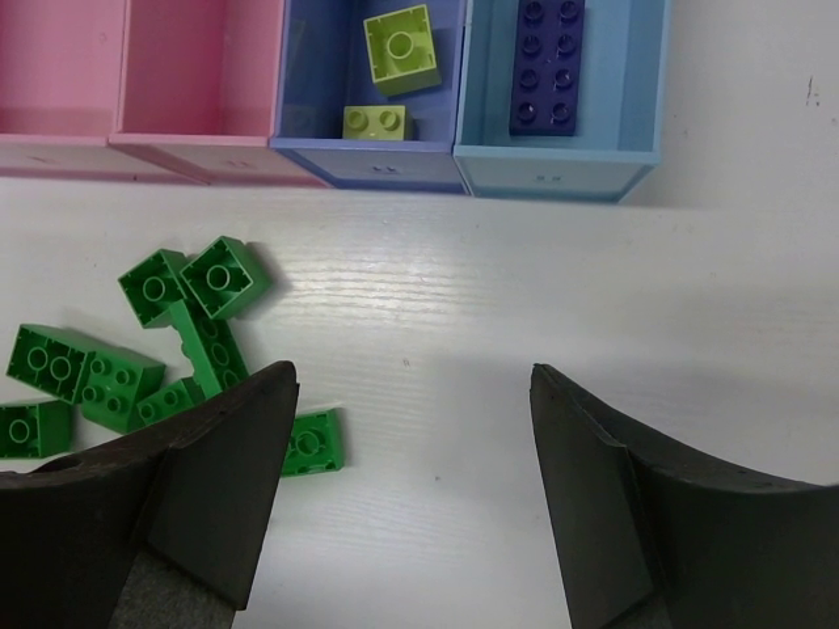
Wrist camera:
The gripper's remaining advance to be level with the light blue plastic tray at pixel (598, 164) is 81 mm.
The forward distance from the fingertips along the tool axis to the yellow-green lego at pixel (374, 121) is 150 mm.
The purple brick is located 188 mm from the end effector's fingertips.
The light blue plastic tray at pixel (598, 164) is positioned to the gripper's right.
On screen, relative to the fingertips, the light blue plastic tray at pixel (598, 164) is higher.
